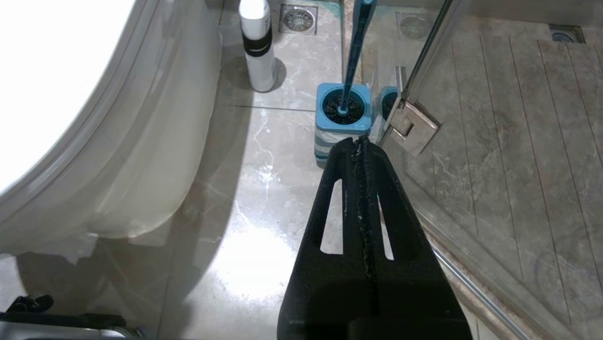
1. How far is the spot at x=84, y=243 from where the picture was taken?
I'd estimate 73 cm.
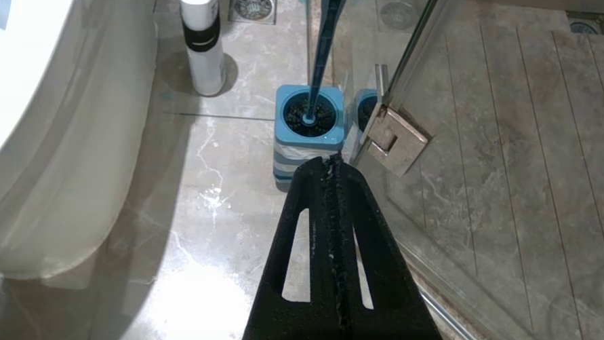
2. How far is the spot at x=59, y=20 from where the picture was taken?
I'd estimate 40 cm.
